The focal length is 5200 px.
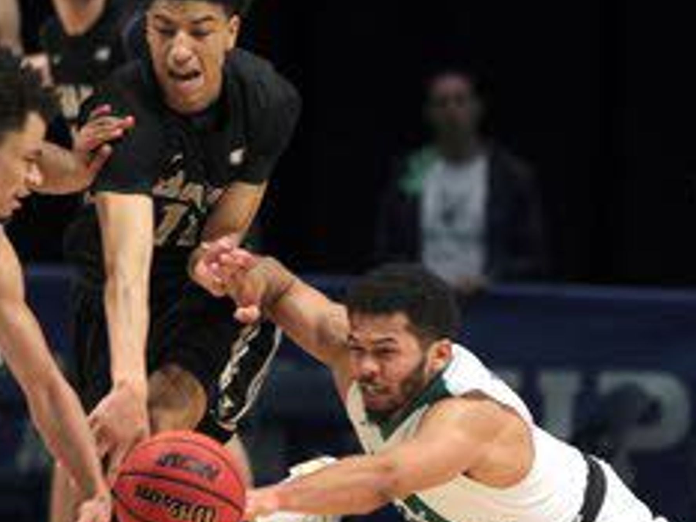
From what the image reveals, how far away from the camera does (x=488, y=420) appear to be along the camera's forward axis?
11.1 meters

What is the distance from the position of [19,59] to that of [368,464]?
1.21 metres

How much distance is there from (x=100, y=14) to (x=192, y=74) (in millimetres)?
3137

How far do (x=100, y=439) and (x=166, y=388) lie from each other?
1.74m

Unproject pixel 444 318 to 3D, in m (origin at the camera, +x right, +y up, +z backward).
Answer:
(0.21, -0.12, -11.12)

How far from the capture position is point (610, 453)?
1778 centimetres

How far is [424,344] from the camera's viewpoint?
36.3ft

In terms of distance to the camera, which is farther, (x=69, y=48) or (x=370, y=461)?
(x=69, y=48)

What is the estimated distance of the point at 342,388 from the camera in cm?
1226

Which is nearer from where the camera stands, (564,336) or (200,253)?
(200,253)

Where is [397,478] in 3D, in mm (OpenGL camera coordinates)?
(101, -447, -10650)

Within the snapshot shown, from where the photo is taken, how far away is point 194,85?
42.4 feet

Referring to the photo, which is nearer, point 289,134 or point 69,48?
point 289,134

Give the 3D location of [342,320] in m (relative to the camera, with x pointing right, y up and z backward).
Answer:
(-0.01, -0.14, -12.07)

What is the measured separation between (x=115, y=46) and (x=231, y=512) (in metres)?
5.61

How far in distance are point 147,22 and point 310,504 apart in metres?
2.83

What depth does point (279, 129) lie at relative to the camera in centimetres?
1333

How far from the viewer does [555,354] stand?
18.1 meters

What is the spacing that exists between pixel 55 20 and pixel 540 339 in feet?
8.97

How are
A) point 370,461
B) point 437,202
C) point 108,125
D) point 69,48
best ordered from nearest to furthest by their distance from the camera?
point 370,461
point 108,125
point 69,48
point 437,202

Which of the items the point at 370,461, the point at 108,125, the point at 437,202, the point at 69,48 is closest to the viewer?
the point at 370,461

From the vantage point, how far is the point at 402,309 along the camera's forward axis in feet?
36.1

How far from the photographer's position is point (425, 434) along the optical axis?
1088cm
